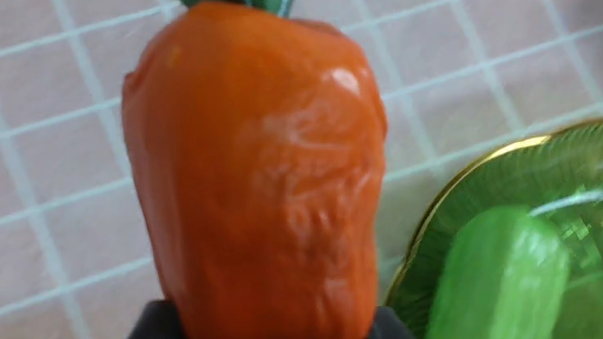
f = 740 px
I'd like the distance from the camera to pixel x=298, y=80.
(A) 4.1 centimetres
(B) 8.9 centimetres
(B)
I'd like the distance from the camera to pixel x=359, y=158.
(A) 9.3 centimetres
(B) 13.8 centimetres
(A)
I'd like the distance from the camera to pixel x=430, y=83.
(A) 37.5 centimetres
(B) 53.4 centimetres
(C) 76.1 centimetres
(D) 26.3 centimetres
(A)
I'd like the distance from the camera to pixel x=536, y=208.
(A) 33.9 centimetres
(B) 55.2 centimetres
(A)
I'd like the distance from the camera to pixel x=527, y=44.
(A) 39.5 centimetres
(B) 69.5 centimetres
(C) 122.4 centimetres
(A)
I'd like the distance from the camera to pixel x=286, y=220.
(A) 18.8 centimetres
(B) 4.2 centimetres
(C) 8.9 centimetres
(C)
